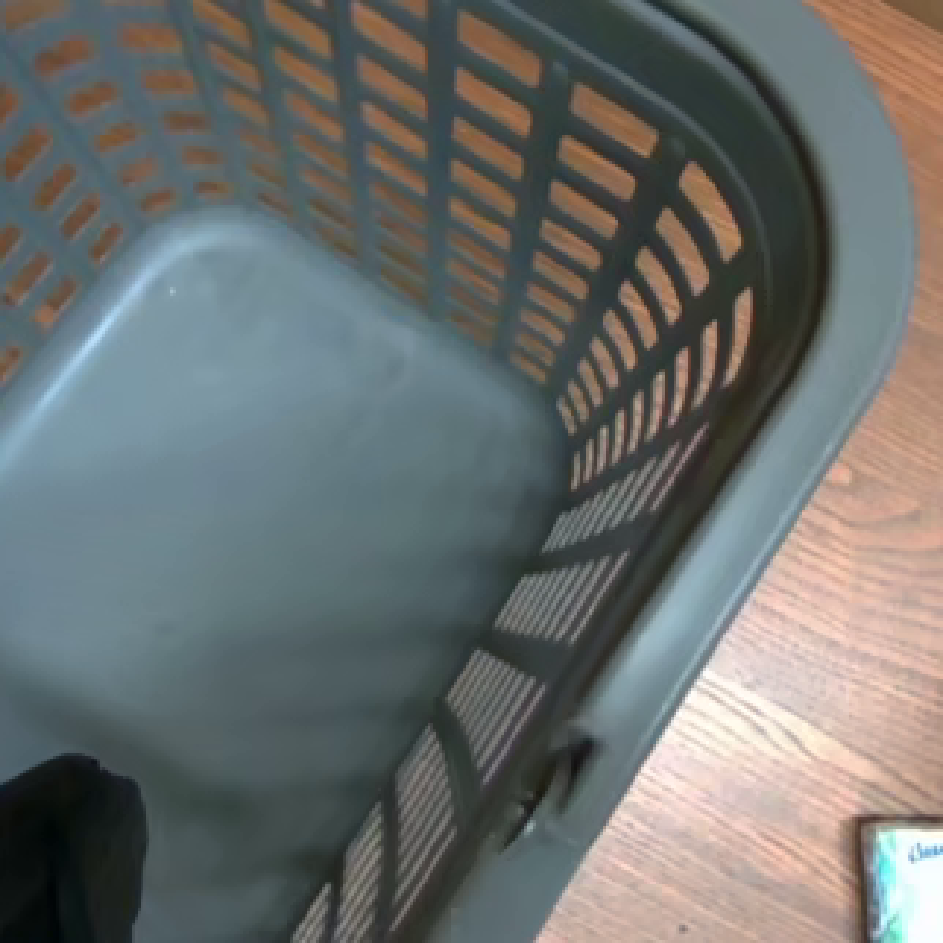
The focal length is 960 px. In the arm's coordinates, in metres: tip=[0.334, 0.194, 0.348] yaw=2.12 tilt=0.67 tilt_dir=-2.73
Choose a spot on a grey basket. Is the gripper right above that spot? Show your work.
Grey basket: at (270, 303)
Where the gripper would land: (514, 750)
Error right in the image ≈ -0.102 m
Error up in the image ≈ 0.178 m
Image right, in the arm's axes = (cos(yaw), sin(yaw)) = (cos(2.12), sin(2.12)) = (-0.522, 0.853)
Image up, in the arm's axes = (-sin(yaw), cos(yaw)) = (-0.853, -0.522)
Move = error right * image right + error up * image up = -0.102 * (-0.522, 0.853) + 0.178 * (-0.853, -0.522) = (-0.099, -0.180) m
New position = tip + move = (0.334, 0.194) + (-0.099, -0.180) = (0.235, 0.014) m
Distance to move = sqrt((-0.099)^2 + (-0.180)^2) = 0.205 m
Lined up (within 0.02 m)? 0.205 >= 0.02, so no
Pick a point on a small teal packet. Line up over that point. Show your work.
Small teal packet: at (923, 859)
Where the gripper would land: (514, 750)
Error right in the image ≈ 0.198 m
Error up in the image ≈ -0.065 m
Image right, in the arm's axes = (cos(yaw), sin(yaw)) = (cos(2.12), sin(2.12)) = (-0.522, 0.853)
Image up, in the arm's axes = (-sin(yaw), cos(yaw)) = (-0.853, -0.522)
Move = error right * image right + error up * image up = 0.198 * (-0.522, 0.853) + (-0.065) * (-0.853, -0.522) = (-0.048, 0.203) m
New position = tip + move = (0.334, 0.194) + (-0.048, 0.203) = (0.286, 0.397) m
Distance to move = sqrt((-0.048)^2 + 0.203^2) = 0.209 m
Lined up before the move (within 0.02 m)? 0.209 >= 0.02, so no
